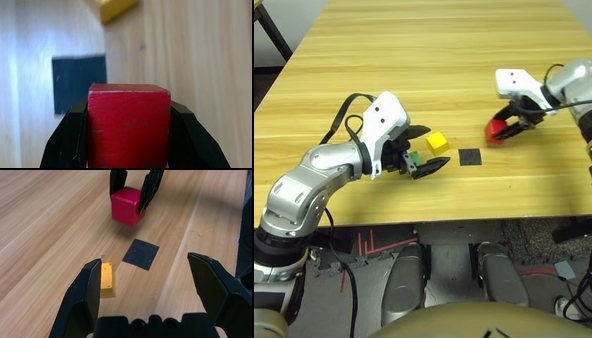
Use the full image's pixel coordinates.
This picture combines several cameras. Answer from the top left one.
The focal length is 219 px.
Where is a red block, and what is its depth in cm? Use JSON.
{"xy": [128, 126], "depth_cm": 11.0}
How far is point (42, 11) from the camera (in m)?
0.206
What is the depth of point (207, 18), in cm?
20.9
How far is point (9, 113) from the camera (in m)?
0.197
